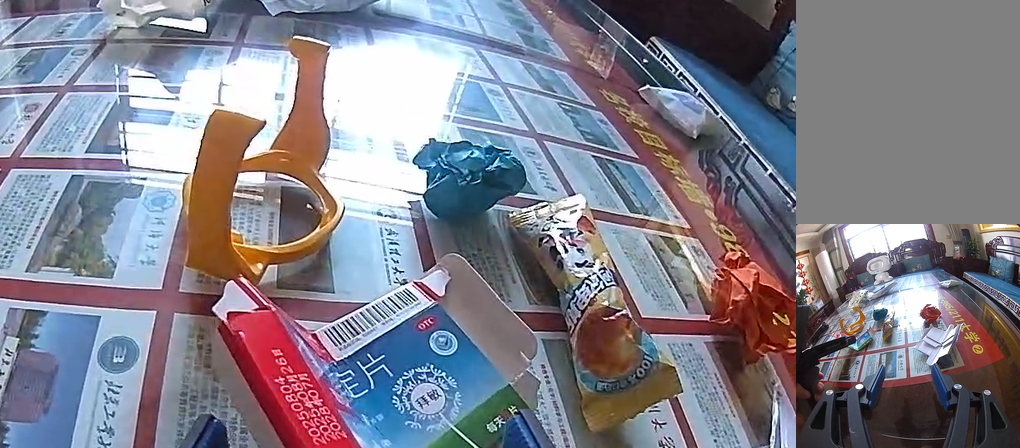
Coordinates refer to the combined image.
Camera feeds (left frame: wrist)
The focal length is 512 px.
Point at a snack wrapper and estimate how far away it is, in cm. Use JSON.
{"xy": [600, 310], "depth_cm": 18.0}
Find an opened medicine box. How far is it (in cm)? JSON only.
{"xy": [372, 393], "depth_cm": 16.1}
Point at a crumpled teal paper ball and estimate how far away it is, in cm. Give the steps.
Location: (467, 174)
Edges: (463, 140), (479, 216)
Apparent span = √((479 − 463)² + (216 − 140)²) = 78 px
Real span ≈ 3.5 cm
Distance = focal length × real span ÷ apparent span = 512 × 3.5 ÷ 78 = 23.0 cm
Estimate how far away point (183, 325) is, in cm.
16.9
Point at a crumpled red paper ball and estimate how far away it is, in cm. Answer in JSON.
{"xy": [755, 304], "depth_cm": 20.2}
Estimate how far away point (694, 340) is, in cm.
22.1
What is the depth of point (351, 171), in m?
0.249
